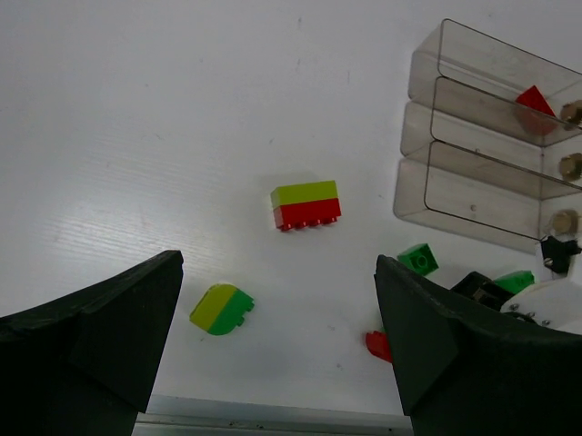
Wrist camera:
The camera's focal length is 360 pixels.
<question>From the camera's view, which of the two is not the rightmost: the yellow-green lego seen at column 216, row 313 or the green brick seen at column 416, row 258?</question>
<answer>The yellow-green lego.</answer>
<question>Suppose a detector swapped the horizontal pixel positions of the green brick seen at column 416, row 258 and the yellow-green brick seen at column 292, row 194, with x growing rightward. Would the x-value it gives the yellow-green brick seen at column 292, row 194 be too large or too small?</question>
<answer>Too large.</answer>
